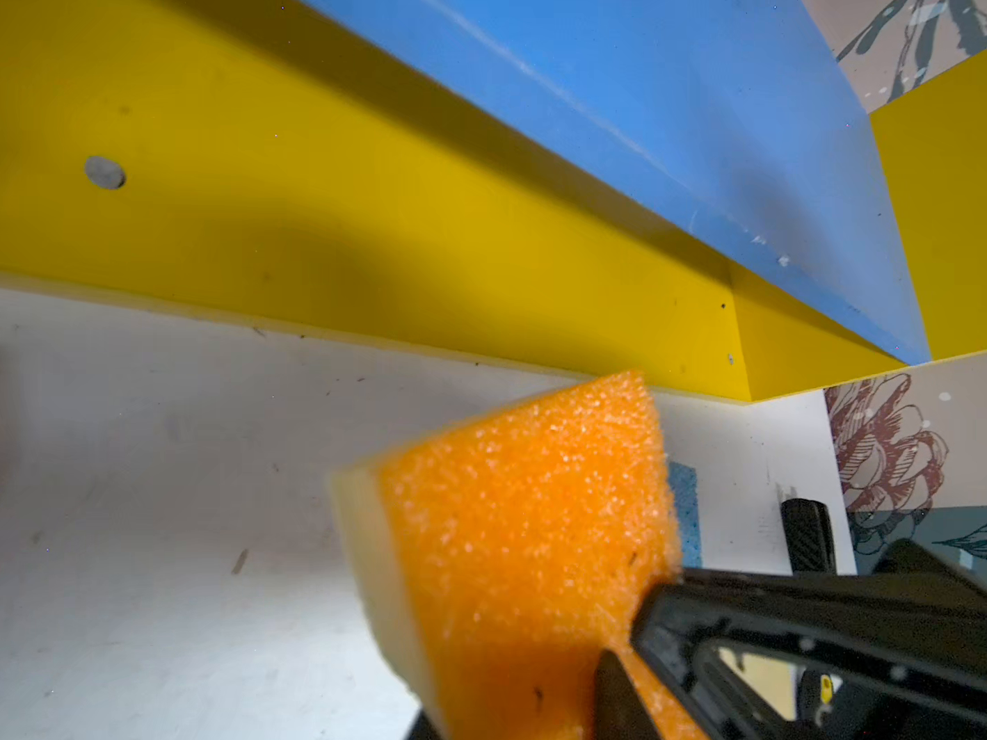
The orange sponge located at (510, 530) closer than 0.61 inches to the fingertips?
(A) No (B) Yes
A
